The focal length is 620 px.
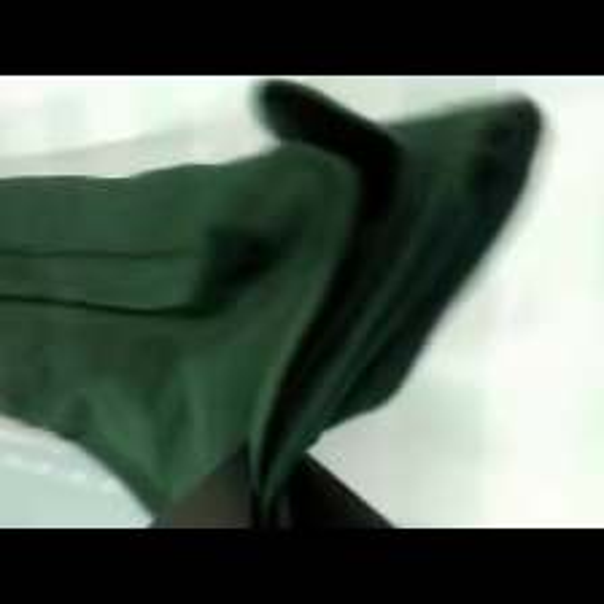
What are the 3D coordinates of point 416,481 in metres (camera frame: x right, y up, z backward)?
(0.076, -0.072, -0.304)

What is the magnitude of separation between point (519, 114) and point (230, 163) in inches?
5.56

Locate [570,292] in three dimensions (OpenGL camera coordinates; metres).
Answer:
(0.124, 0.017, -0.249)

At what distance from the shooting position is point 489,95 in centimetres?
25.4

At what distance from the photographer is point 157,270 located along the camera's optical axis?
33.9 cm

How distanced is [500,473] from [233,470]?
0.167 metres

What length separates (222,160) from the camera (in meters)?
0.328

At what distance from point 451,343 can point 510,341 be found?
26 millimetres

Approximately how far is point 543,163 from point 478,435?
121 millimetres

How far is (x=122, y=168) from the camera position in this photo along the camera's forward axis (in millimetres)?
369

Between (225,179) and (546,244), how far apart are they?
155 millimetres

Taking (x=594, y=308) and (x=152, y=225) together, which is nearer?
(x=594, y=308)

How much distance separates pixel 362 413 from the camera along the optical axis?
312 millimetres

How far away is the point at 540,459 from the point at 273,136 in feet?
0.642

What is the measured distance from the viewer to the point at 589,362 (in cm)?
25.1

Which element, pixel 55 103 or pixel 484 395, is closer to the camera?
pixel 484 395

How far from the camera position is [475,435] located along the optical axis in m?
0.283

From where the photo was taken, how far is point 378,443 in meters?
0.311

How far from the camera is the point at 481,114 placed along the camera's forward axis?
25.5 cm

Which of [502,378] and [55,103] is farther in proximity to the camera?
[55,103]

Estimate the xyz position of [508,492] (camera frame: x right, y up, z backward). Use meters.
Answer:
(0.111, -0.071, -0.280)
